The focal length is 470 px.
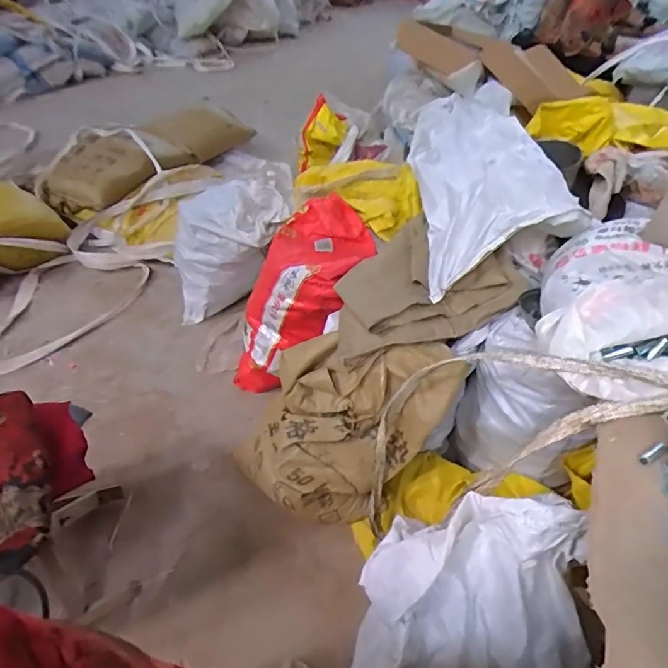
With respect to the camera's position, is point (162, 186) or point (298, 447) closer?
point (298, 447)

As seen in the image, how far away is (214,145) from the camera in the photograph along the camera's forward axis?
7.024 feet

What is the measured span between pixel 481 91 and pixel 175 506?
1.37m

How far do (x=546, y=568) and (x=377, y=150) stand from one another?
1.22 m

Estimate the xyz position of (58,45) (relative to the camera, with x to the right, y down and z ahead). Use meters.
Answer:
(-1.302, -1.365, 2.218)

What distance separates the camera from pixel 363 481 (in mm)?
925

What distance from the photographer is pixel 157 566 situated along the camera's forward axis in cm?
90.9

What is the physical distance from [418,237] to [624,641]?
76.5 centimetres

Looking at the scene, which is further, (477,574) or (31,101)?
(31,101)

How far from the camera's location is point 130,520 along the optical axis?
0.96 meters

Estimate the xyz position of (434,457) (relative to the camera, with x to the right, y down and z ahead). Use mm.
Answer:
(217, 266, 1010)

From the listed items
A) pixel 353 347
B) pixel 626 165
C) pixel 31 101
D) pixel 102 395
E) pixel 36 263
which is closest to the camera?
pixel 353 347

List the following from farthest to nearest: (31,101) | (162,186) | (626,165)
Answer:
(31,101)
(162,186)
(626,165)

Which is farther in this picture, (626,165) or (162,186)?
(162,186)

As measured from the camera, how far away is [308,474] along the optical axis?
933 millimetres

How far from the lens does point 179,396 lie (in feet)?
4.00

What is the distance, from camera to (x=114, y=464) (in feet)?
3.40

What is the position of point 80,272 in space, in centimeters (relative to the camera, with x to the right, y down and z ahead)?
(-80.8, -19.6, 149.7)

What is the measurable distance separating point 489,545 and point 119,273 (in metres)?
1.36

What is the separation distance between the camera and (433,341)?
0.87 metres

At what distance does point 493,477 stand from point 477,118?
921 millimetres

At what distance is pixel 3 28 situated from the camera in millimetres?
2025

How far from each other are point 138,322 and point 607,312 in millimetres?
1209
